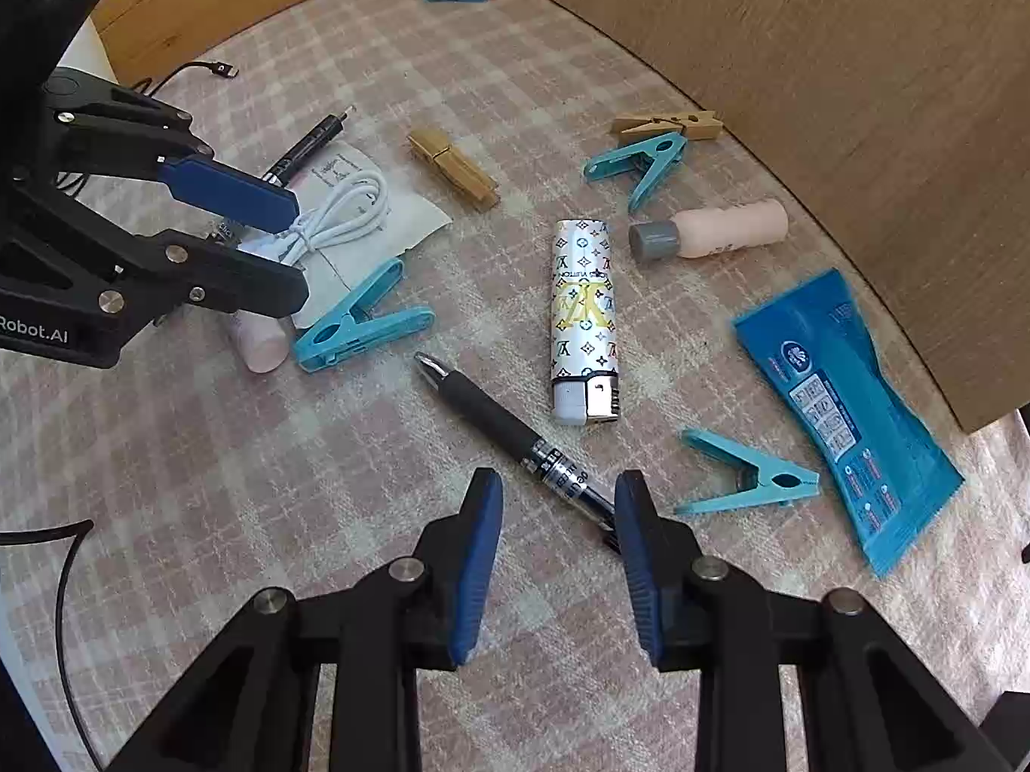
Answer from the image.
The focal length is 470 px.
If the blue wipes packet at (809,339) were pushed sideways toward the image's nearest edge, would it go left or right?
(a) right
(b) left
a
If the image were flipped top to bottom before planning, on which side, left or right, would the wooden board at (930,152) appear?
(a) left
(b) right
b
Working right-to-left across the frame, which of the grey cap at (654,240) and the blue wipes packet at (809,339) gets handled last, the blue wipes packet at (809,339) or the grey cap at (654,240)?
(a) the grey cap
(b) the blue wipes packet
a
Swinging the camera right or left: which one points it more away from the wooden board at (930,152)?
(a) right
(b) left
b
